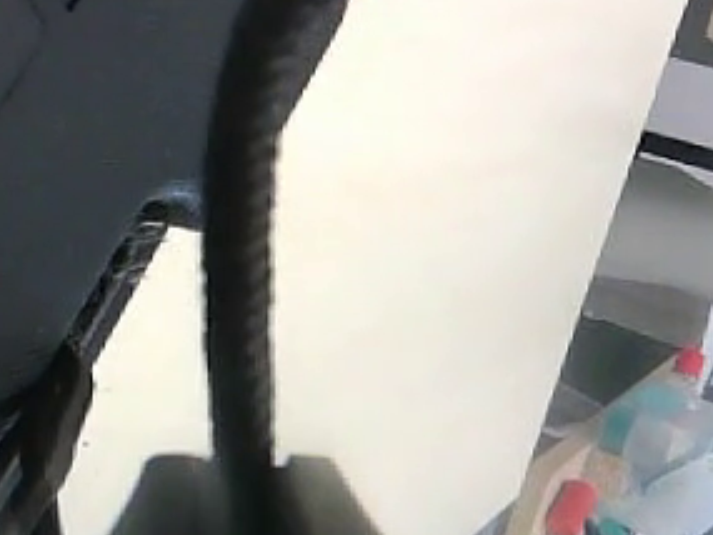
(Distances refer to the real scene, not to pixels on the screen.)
straight-line distance the spot at pixel column 696, row 323 to the spot at pixel column 128, row 66 - 83.7 inches
straight-line distance the spot at pixel column 71, row 13 to the spot at pixel column 183, row 38 - 1.6 inches
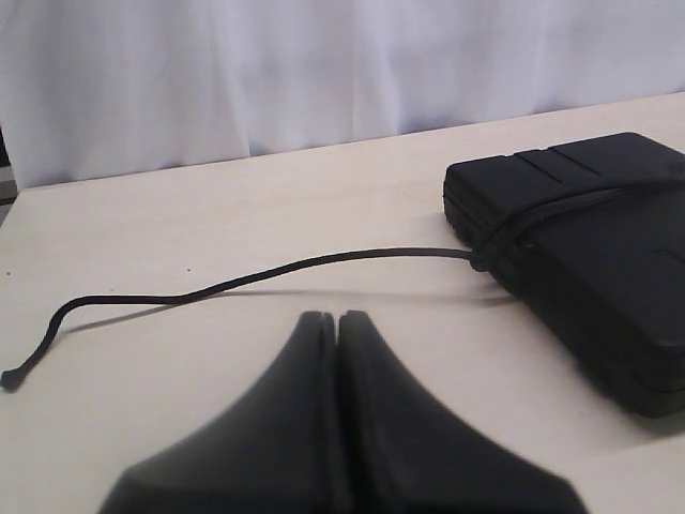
straight-line distance the spot at pixel column 445, row 132 to the spot at pixel column 507, row 127 - 3.3 inches
straight-line distance the spot at pixel column 42, row 387 to the spot at pixel column 343, row 291 - 8.9 inches
